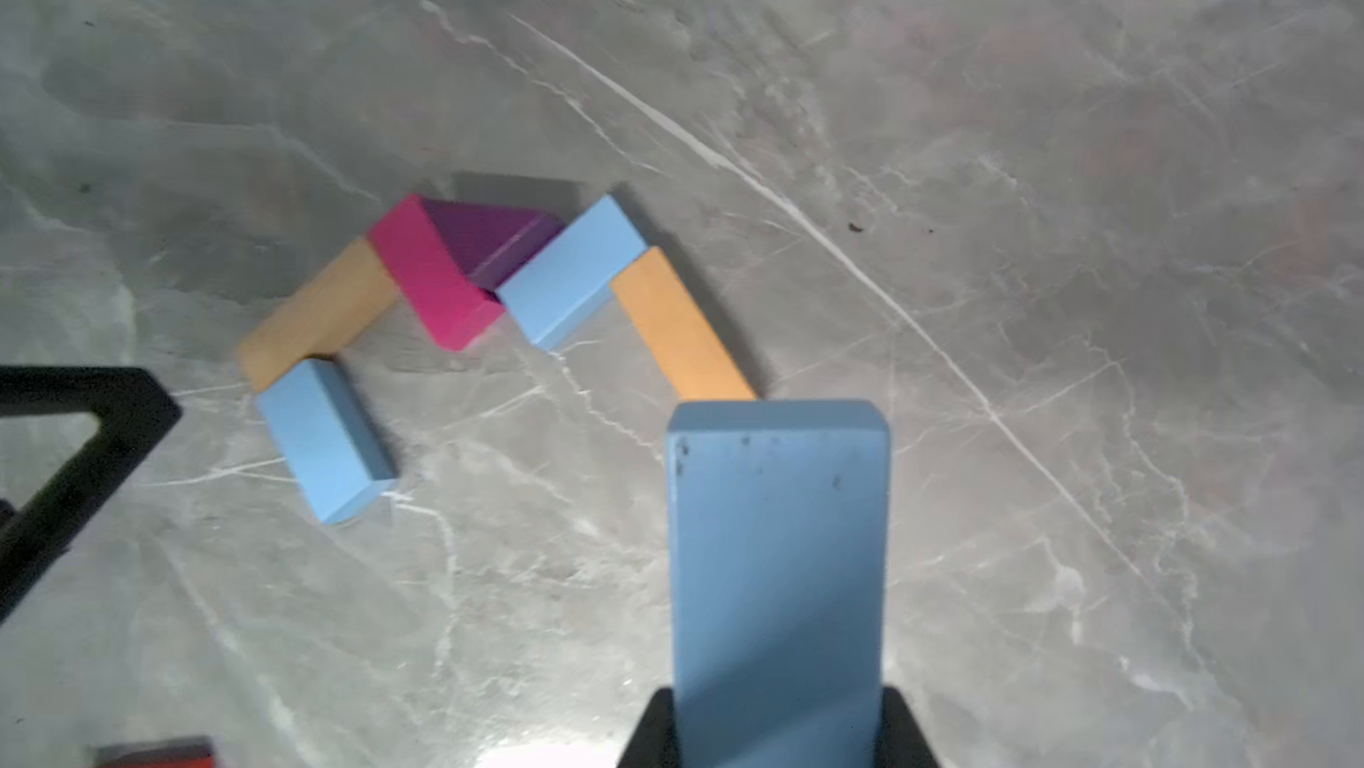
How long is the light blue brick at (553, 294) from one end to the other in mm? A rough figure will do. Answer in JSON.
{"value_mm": 61}

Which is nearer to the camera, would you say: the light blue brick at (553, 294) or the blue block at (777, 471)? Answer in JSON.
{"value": "blue block"}

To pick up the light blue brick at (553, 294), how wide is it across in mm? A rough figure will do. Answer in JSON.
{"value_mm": 33}

